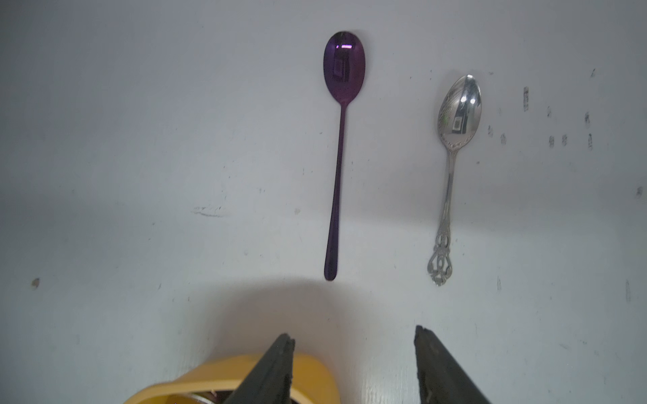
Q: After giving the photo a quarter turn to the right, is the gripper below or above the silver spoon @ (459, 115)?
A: above
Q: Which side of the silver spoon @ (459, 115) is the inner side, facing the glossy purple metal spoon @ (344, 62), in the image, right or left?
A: left
